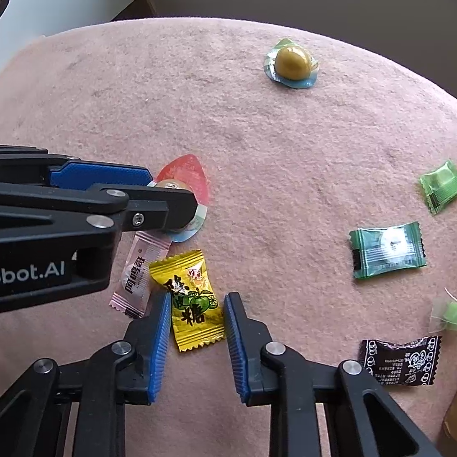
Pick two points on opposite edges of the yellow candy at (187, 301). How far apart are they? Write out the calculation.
Physical size ≈ 4.9 cm
Edge pixels: (172, 255), (203, 347)
Size in the image = sqrt((203 - 172)^2 + (347 - 255)^2) = 97 px
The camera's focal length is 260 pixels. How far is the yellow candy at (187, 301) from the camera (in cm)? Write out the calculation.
Depth = focal length * physical size / size in the image = 260 * 4.9 / 97 = 13.1 cm
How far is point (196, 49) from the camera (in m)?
0.175
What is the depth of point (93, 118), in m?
0.182
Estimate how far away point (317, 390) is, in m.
0.063
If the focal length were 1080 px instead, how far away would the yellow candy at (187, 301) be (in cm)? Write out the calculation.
Depth = focal length * physical size / size in the image = 1080 * 4.9 / 97 = 54.6 cm
